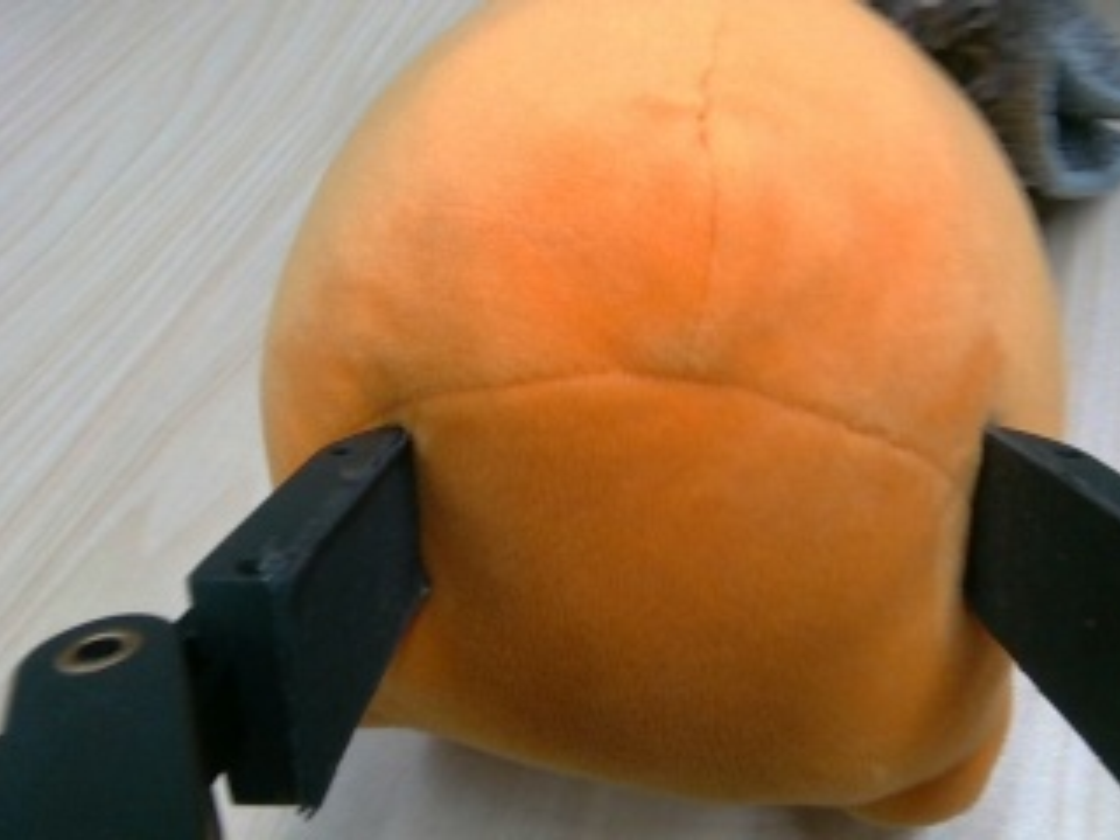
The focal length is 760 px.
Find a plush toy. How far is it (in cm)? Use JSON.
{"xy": [670, 316], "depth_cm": 8.0}
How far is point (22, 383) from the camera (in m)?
0.206
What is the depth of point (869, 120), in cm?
8.7
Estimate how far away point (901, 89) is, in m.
0.091
